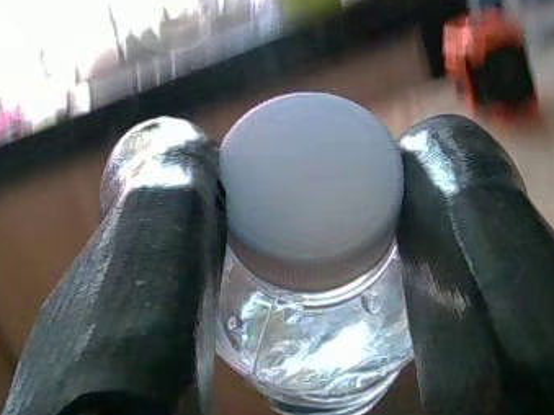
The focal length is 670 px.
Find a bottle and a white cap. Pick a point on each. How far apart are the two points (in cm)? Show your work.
Bottle: pixel (312, 325), depth ≈ 11.3 cm
White cap: pixel (309, 159), depth ≈ 9.7 cm
Difference in the image plane ≈ 2.9 cm
Depth difference = 11.3 − 9.7 = 1.6 cm
Straight-line distance = √(difference in the image plane² + depth difference²) = √(2.9² + 1.6²) = 3.3 cm
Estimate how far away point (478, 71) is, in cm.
65.4
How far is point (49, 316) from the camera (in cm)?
6.3
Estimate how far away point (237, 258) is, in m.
0.098
